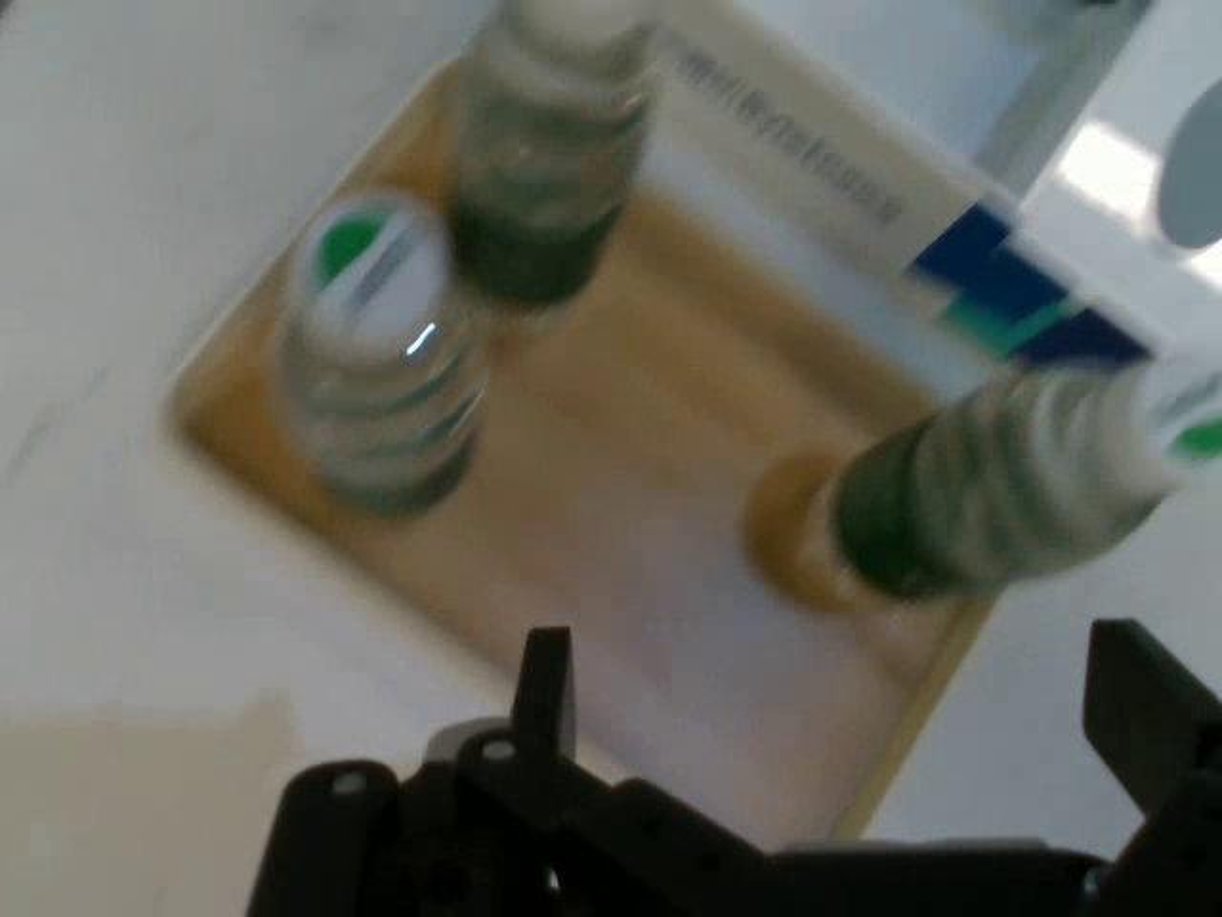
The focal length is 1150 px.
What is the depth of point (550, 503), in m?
0.430
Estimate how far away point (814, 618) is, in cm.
43.6
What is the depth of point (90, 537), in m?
0.401
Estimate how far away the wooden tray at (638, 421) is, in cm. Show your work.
Actual size ≈ 18.4 cm
Edges: (484, 651), (760, 274)
Size in the image = sqrt((760 - 484)^2 + (651 - 274)^2) = 467 px
Depth = focal length * actual size / size in the image = 1150 * 18.4 / 467 = 45.3 cm
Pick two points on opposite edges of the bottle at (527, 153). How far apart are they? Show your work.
Actual size ≈ 5.5 cm
Edges: (457, 148), (639, 162)
Size in the image = sqrt((639 - 457)^2 + (162 - 148)^2) = 183 px
